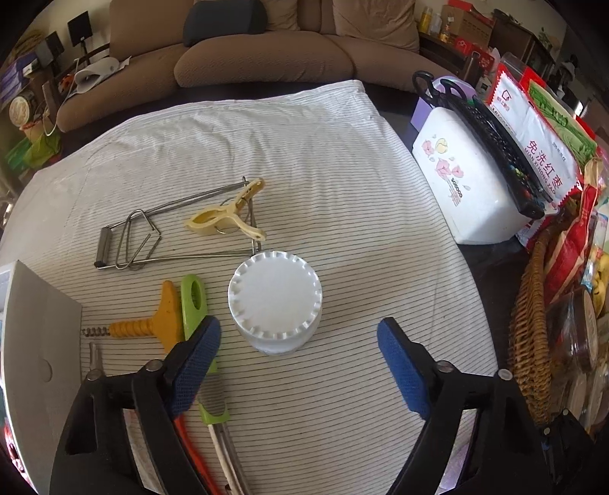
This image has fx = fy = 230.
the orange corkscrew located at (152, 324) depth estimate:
161 mm
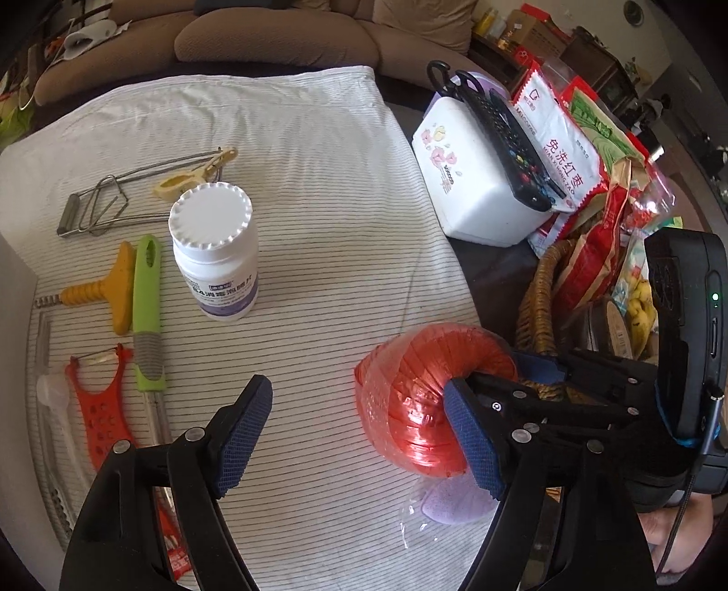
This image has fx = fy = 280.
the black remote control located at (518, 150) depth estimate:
203 mm
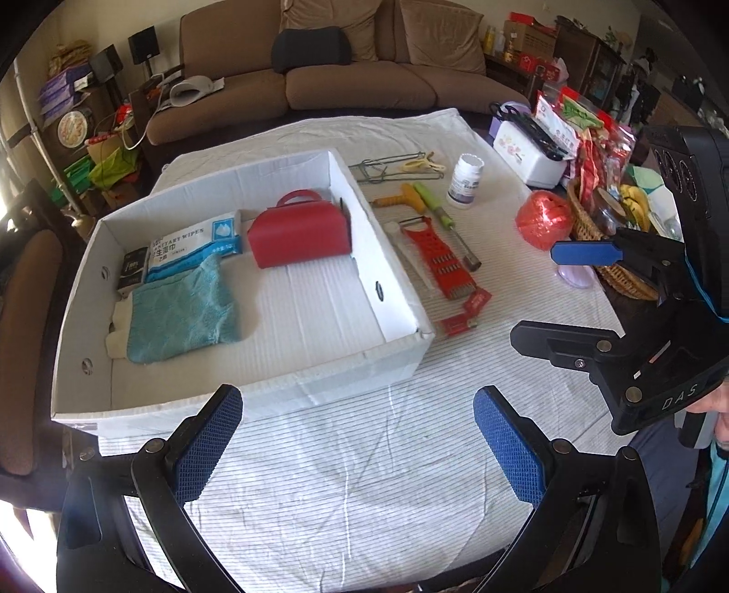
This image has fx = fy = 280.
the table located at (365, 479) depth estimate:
240 mm
